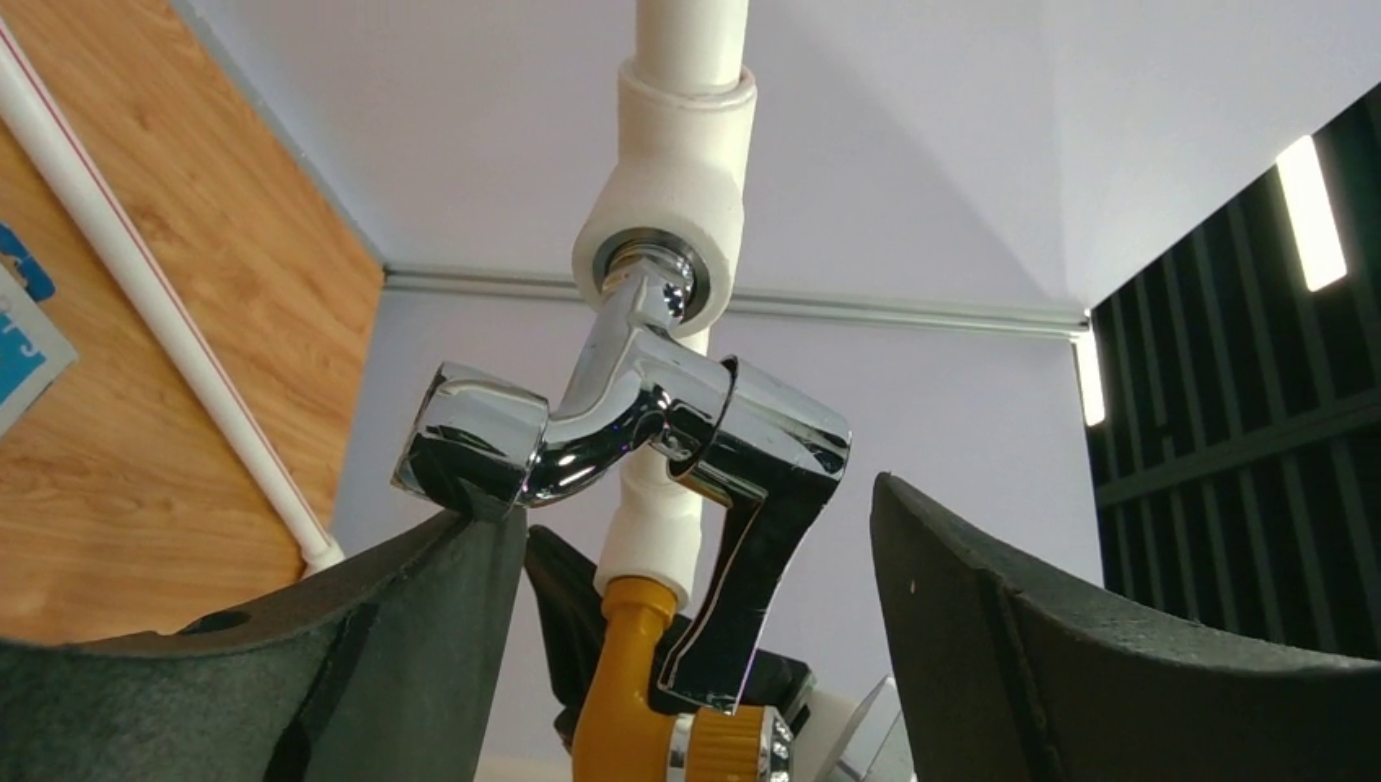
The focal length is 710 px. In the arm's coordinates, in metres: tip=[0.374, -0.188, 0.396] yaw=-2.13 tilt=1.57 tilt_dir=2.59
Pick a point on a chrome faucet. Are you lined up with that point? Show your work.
Chrome faucet: pixel (626, 422)
Going straight down, the gripper lands: left of the picture
Offset right in the picture: about 0.027 m
Offset up in the picture: about 0.006 m
Picture right, in the arm's axes = (cos(yaw), sin(yaw)) = (cos(-2.13), sin(-2.13)) = (-0.531, -0.848)
Picture up, in the arm's axes = (-sin(yaw), cos(yaw)) = (0.848, -0.531)
Move = offset right * picture right + offset up * picture up = 0.027 * (-0.531, -0.848) + 0.006 * (0.848, -0.531) = (-0.009, -0.026) m
New position = tip + move = (0.374, -0.188) + (-0.009, -0.026) = (0.365, -0.214) m
Length of the move = sqrt((-0.009)^2 + (-0.026)^2) = 0.028 m
Lined up (within 0.02 m)? 0.028 >= 0.02, so no
